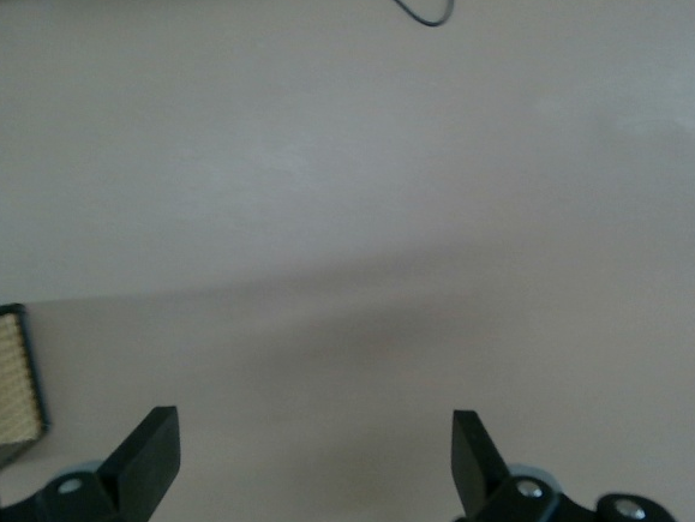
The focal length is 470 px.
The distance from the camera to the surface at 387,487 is 23.5 in.
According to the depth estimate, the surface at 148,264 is 21.8 in from the camera.
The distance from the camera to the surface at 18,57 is 20.6 in.
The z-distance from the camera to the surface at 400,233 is 22.6 in.
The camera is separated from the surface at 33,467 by 22.1 in.
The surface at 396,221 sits 22.5 in from the camera.
